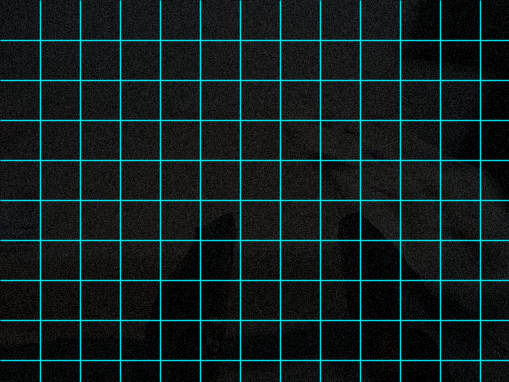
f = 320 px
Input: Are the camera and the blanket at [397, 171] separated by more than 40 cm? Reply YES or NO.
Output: YES
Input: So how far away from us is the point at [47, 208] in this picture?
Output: Looks like 70.6 cm.
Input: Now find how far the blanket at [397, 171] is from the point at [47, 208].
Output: Around 95.5 cm.
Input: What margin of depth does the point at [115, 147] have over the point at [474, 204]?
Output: It's 17.5 cm deeper.
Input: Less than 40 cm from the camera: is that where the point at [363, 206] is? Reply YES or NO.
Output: NO
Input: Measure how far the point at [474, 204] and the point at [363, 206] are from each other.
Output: About 27.6 cm apart.
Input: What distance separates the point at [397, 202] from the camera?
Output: I'd say 82.8 cm.
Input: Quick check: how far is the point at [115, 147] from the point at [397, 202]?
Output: They're about 81.7 cm apart.
